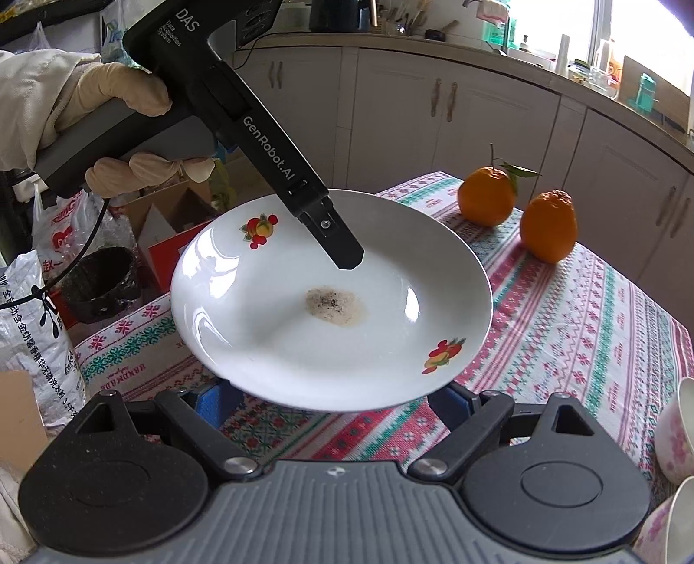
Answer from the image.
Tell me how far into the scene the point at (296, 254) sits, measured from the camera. The depth is 20.0 centimetres.
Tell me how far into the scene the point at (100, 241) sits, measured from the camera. The depth is 85.7 centimetres.
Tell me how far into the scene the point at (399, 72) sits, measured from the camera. The depth is 91.8 centimetres.
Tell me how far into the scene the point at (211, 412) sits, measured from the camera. The depth is 10.1 centimetres.
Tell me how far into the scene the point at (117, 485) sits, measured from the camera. The depth is 4.3 centimetres.
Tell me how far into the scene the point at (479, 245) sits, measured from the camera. The depth is 36.5 centimetres.
